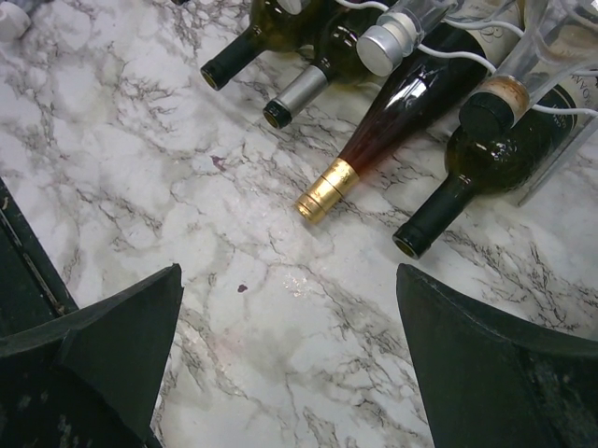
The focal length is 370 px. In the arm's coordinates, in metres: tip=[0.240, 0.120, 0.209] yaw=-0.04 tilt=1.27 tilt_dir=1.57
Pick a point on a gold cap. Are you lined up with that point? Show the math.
Gold cap: pixel (339, 177)
Going straight down, the gripper lands at: (325, 332)
Error right in the image: about 0.021 m
Error up in the image: about 0.134 m
Image right, in the arm's axes = (cos(yaw), sin(yaw)) = (cos(-0.04), sin(-0.04)) = (0.999, -0.040)
Image up, in the arm's axes = (-sin(yaw), cos(yaw)) = (0.040, 0.999)
Move = error right * image right + error up * image up = 0.021 * (0.999, -0.040) + 0.134 * (0.040, 0.999) = (0.026, 0.133) m
New position = tip + move = (0.240, 0.120) + (0.026, 0.133) = (0.266, 0.253) m
Length of the move = sqrt(0.026^2 + 0.133^2) = 0.136 m
Lined up (within 0.02 m)? 0.136 >= 0.02, so no
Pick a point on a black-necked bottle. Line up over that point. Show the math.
Black-necked bottle: pixel (497, 165)
Going straight down, the gripper lands at: (325, 332)
Error right in the image: about 0.147 m
Error up in the image: about 0.116 m
Image right, in the arm's axes = (cos(yaw), sin(yaw)) = (cos(-0.04), sin(-0.04)) = (0.999, -0.040)
Image up, in the arm's axes = (-sin(yaw), cos(yaw)) = (0.040, 0.999)
Move = error right * image right + error up * image up = 0.147 * (0.999, -0.040) + 0.116 * (0.040, 0.999) = (0.151, 0.110) m
New position = tip + move = (0.240, 0.120) + (0.151, 0.110) = (0.391, 0.230) m
Length of the move = sqrt(0.151^2 + 0.110^2) = 0.187 m
Already lined up (within 0.02 m)? 0.187 >= 0.02, so no
